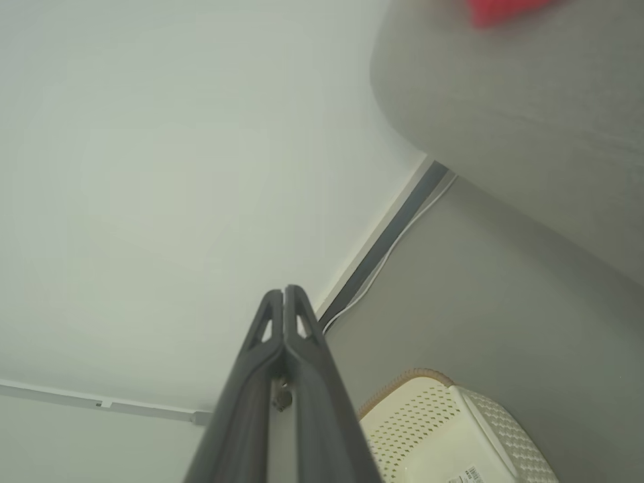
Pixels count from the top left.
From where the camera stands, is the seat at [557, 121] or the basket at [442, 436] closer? Closer: the seat
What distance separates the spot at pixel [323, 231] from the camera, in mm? Its depth is about 774mm.
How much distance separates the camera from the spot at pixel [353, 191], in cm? Roughly 74.4cm.
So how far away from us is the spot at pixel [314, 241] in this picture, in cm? It's 78.1cm away.
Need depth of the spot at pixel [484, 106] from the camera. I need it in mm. It's about 260mm away.
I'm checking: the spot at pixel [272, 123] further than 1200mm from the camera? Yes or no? No
